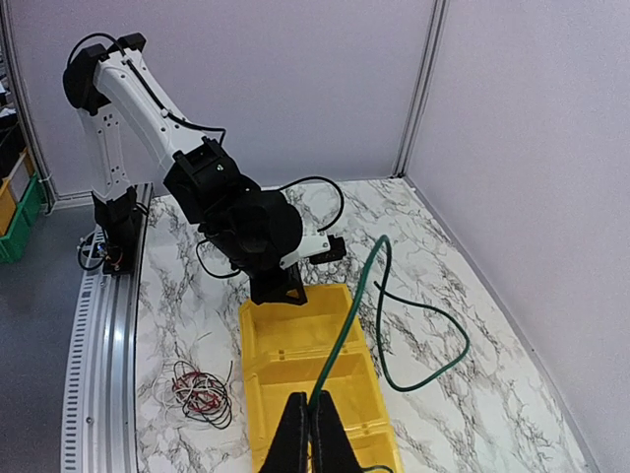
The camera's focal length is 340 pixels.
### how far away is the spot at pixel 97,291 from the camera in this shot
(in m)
0.569 m

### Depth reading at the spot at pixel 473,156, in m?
0.710 m

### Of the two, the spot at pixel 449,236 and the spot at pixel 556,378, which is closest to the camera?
the spot at pixel 556,378

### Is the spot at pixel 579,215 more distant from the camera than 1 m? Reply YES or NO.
NO

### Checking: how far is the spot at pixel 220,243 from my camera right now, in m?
0.415 m

